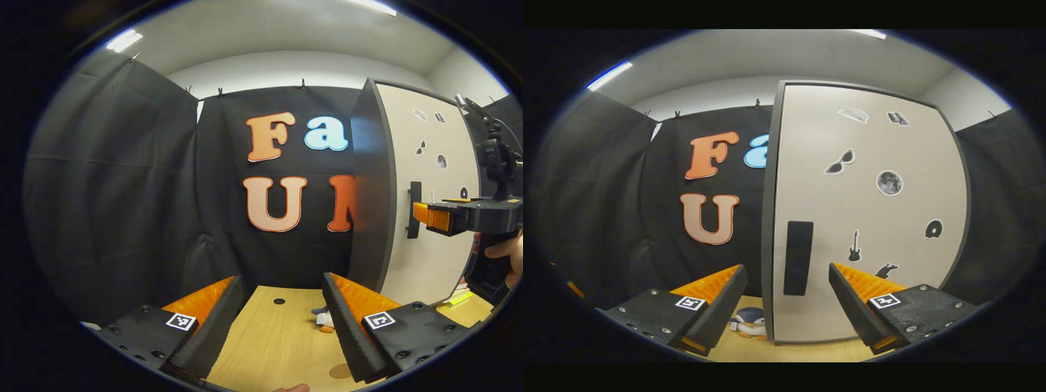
Distance from camera: which is greater, point (164, 149) or point (228, 134)? Use a full sentence. As for point (164, 149) and point (228, 134), the farther away is point (228, 134).
Distance from camera: which is greater, point (196, 142) or point (321, 238)? Use a full sentence. As for point (196, 142) and point (321, 238), the farther away is point (196, 142).
camera to point (212, 170) distance pls
Use a full sentence. Point (212, 170) lies at roughly 914 mm from the camera.
Along the viewing direction, how far away is point (289, 67)? Use a full sentence. The distance between the lens and point (289, 67) is 889 mm.
Estimate depth: point (314, 111). Use a full sentence. The range from the camera to point (314, 111) is 849 mm.
